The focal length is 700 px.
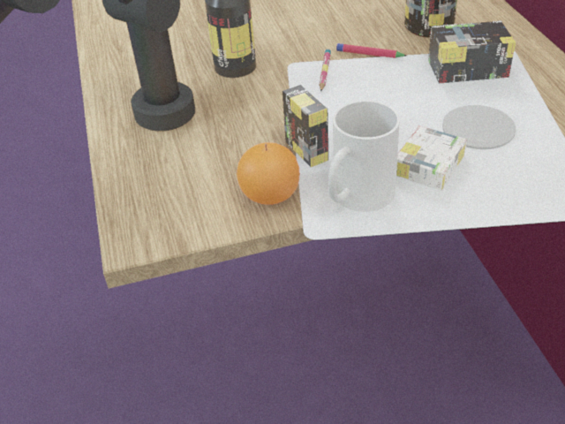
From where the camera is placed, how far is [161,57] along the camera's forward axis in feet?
3.236

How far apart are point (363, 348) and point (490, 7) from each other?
0.953m

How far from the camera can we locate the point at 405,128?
101.7 centimetres

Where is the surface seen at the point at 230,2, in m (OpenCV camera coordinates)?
(-0.078, -0.316, 1.061)

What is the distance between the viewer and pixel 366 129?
0.898 m

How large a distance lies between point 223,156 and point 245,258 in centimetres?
115.5

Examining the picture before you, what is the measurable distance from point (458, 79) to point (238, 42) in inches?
13.79

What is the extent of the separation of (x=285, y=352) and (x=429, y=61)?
978 mm

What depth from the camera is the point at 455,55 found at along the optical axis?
3.497 feet

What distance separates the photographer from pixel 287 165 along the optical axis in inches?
34.22

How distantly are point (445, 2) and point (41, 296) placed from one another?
1450 millimetres

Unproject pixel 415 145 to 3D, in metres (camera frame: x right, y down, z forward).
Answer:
(0.179, -0.090, 0.938)

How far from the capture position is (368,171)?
84.6 centimetres

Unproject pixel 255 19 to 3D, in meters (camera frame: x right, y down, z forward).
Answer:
(-0.049, -0.351, 1.288)

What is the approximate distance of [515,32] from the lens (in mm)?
1207

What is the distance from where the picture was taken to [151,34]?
95.8 cm

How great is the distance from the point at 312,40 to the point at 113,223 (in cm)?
52.0

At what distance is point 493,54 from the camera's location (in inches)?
42.12
